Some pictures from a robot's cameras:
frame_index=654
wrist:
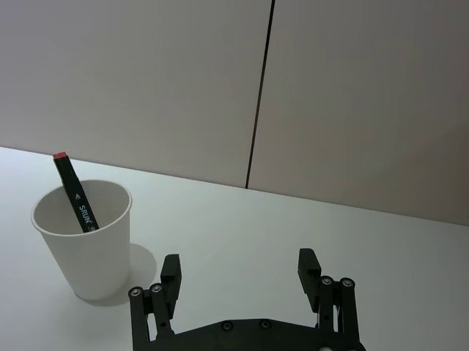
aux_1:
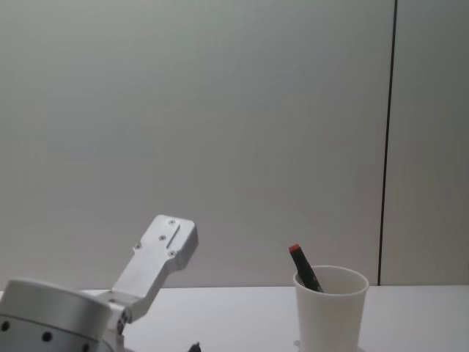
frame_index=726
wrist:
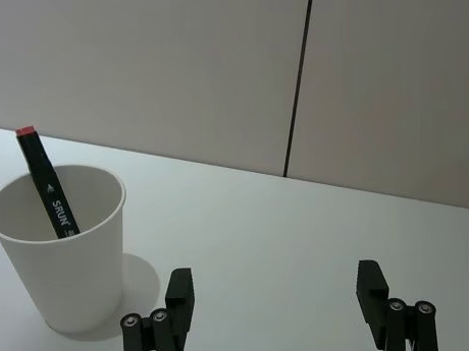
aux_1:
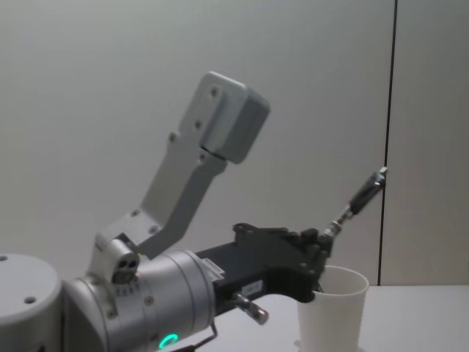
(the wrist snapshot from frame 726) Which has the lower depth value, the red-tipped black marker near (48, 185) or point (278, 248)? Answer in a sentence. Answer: The closer one is the red-tipped black marker near (48, 185).
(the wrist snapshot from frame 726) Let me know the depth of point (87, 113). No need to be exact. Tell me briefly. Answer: Somewhere near 0.54m.
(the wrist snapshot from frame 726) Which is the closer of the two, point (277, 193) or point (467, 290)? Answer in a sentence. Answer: Point (467, 290) is the nearer one.
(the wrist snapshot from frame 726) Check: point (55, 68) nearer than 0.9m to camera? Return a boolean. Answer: True
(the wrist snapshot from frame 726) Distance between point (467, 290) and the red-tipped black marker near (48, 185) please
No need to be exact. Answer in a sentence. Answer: My estimate is 0.40m.
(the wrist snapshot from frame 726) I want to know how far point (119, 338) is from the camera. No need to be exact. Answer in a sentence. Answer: It's 0.34m away.
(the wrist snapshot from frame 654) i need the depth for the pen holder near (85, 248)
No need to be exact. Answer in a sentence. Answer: It's 0.26m away.
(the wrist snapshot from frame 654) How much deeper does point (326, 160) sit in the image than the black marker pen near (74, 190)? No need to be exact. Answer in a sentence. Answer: It's 0.18m farther away.
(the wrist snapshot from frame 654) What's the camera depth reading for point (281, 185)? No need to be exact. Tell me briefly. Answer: Looks like 0.52m.
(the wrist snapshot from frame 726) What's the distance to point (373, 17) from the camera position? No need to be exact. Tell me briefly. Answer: 0.39m.
